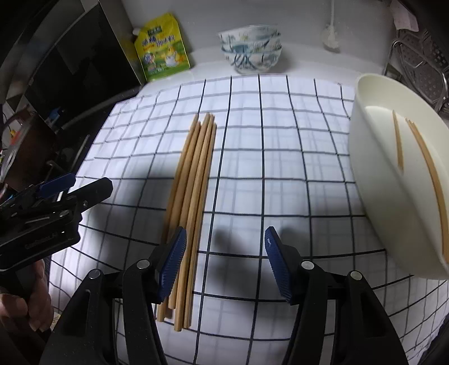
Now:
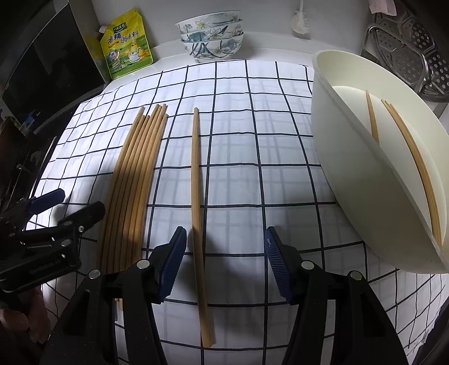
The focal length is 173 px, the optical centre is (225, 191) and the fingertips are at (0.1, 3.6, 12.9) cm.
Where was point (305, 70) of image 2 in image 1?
[340, 88]
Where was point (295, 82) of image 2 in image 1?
[331, 100]
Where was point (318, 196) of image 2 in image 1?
[352, 210]
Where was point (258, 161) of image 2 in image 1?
[305, 177]
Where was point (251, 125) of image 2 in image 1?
[297, 142]
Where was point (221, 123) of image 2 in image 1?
[271, 139]
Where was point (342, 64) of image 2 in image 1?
[377, 88]
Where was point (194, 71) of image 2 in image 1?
[238, 82]
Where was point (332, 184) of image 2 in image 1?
[363, 199]
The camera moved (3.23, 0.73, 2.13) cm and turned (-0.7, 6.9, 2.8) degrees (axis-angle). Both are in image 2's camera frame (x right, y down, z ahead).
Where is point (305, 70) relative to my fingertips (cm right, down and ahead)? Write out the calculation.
Match in image 1: (340, 88)
Lens distortion: large, but it has little effect on this depth
Without the rotation = (340, 88) rotated by (0.7, -6.9, -2.8) degrees = (308, 87)
Disparity in y = 87 - 70 = 17 px
Pixels from centre = 87 - 191 = -104 px
Depth = (focal length · move down - pixels from centre · move ahead) / disparity = (173 · 0.73 - (-104) · 2.13) / 17 = (126.29 - (-221.52)) / 17 = 347.81 / 17 = 20.5 cm
Right of the camera ≈ 12.9 cm
Down from the camera ≈ -19.5 cm
From the fingertips = (right, down, depth) - fingertips = (12.9, -19.5, 20.5) - (0.1, 3.6, 12.9) = (12.8, -23.1, 7.6) cm
Between the fingers? no
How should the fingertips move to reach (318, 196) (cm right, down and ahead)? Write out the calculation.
Match in image 1: (352, 210)
Lens distortion: too large to triangulate
Estimated depth ≈ 13.5 cm
Right of the camera ≈ 8.1 cm
Down from the camera ≈ 0.5 cm
From the fingertips = (right, down, depth) - fingertips = (8.1, 0.5, 13.5) - (0.1, 3.6, 12.9) = (8.0, -3.1, 0.6) cm
Between the fingers? no
